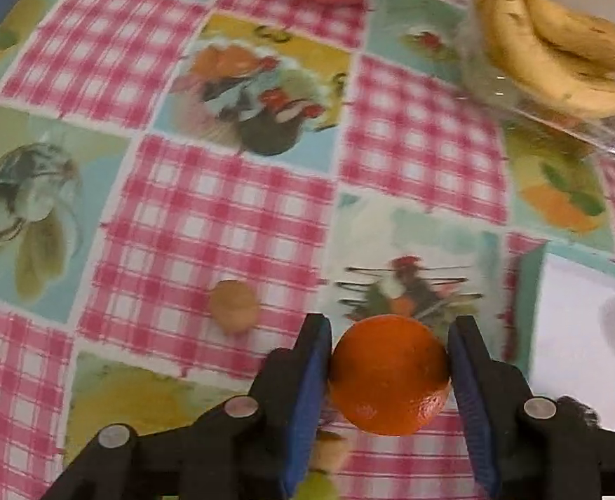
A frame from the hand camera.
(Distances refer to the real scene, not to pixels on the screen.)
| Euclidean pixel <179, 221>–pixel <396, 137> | 151 mm. |
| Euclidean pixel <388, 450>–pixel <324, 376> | 135 mm. |
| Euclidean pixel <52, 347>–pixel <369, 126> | 237 mm. |
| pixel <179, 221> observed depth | 233 mm. |
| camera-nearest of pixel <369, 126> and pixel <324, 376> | Pixel <324, 376>. |
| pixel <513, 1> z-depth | 236 mm. |
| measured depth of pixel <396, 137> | 279 mm. |
